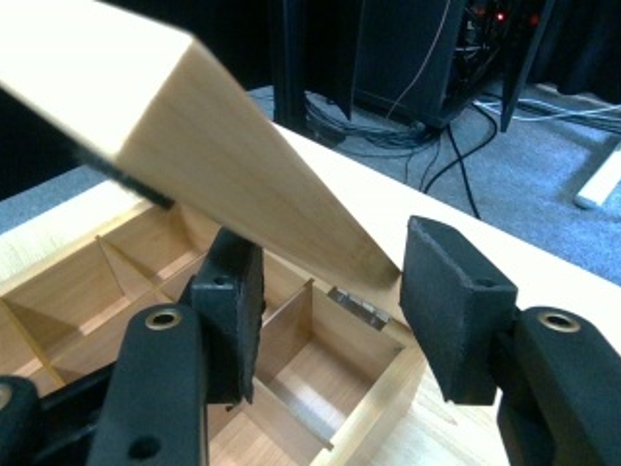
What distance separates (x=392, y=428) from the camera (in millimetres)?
267

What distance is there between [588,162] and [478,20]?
2.072 feet

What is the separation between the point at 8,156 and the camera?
1.180m

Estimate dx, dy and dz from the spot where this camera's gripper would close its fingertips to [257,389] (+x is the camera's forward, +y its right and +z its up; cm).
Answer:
(10.5, -3.2, -7.5)

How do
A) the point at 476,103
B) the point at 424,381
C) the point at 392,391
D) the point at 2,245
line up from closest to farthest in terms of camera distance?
the point at 392,391 → the point at 424,381 → the point at 2,245 → the point at 476,103

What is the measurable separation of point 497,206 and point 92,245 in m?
1.286

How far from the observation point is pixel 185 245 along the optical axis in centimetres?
35.9

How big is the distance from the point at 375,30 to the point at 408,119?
0.362m

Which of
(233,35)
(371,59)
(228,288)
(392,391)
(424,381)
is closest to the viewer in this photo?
(228,288)

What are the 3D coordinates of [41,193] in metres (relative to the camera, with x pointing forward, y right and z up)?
(1.392, -0.917, 0.136)

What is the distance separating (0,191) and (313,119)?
1044 millimetres

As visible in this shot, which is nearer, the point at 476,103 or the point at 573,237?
the point at 573,237

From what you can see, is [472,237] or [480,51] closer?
[472,237]

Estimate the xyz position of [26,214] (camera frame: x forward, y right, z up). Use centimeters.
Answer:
(131.9, -92.1, 6.0)

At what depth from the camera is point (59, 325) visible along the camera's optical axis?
0.296 metres

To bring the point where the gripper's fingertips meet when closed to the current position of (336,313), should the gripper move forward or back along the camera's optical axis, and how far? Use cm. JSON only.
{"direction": "forward", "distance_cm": 14.8}

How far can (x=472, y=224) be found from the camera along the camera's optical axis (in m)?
0.406

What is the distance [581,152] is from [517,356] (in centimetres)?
177.0

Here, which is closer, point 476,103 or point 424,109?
point 424,109

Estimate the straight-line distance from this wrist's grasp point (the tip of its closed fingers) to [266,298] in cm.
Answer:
20.1

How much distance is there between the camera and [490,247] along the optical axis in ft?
1.259

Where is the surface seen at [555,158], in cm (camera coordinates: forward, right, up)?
(151.9, 86.4, 26.4)

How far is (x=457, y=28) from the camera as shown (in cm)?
127.6

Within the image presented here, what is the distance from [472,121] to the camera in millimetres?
1707

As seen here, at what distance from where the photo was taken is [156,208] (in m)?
0.316

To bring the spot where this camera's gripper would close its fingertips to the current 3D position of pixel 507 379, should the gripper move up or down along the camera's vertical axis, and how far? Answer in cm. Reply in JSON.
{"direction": "down", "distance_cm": 1.8}

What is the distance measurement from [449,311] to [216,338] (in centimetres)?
4.3
